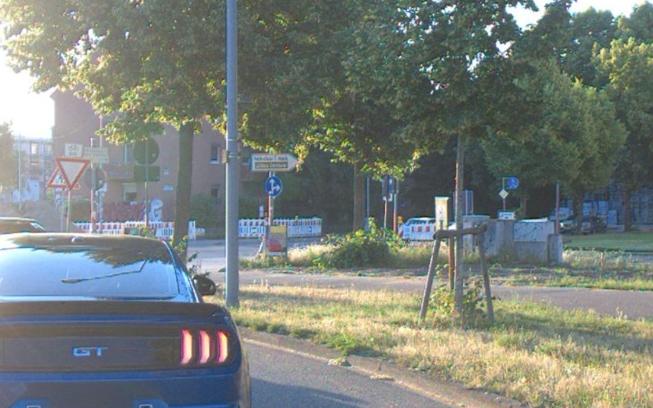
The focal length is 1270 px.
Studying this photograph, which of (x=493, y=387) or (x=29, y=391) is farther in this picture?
(x=493, y=387)

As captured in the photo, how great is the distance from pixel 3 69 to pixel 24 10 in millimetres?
3691

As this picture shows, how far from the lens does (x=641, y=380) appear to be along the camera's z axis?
37.7 ft

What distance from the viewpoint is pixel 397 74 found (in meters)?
16.1

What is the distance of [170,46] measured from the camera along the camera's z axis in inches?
863

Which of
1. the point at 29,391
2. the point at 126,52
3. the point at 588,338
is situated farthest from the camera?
the point at 126,52

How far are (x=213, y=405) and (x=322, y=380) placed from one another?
6.04m

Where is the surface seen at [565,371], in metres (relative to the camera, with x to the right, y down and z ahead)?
(2.36, 1.58, 12.43)

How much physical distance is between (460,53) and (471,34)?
255 mm

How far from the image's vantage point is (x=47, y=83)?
25.3m

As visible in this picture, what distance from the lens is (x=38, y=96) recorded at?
2537 cm

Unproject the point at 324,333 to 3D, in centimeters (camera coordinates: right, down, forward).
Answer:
(-2, 155, 1597)

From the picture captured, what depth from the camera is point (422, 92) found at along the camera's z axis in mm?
16166

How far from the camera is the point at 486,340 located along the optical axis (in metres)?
15.0

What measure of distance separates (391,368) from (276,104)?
33.2ft

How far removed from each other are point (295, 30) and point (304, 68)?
3.53 meters

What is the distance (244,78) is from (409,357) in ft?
33.0

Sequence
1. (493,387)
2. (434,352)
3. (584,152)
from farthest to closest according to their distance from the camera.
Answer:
(584,152) → (434,352) → (493,387)

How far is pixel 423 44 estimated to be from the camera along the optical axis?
51.9ft

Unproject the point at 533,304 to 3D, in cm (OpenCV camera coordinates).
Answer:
(354, 163, 2149)

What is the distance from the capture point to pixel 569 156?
70.6 m

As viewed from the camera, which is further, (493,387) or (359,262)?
(359,262)
